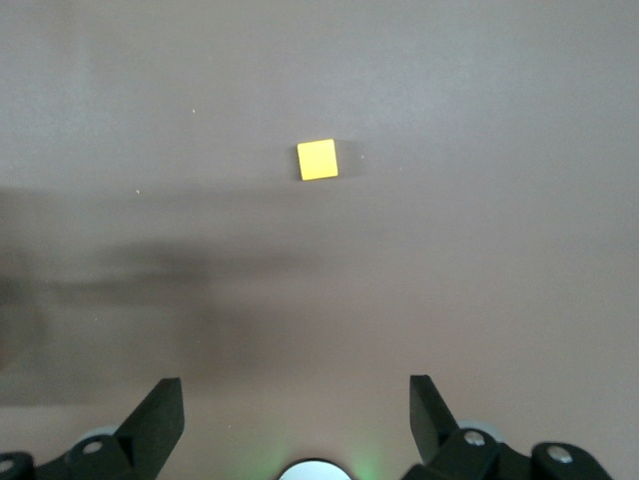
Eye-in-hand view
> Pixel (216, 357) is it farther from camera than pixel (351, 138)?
Yes
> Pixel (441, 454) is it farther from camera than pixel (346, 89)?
No
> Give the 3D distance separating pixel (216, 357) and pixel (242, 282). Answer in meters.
0.149
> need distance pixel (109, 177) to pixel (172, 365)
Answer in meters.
0.332
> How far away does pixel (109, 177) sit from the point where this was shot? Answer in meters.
0.591
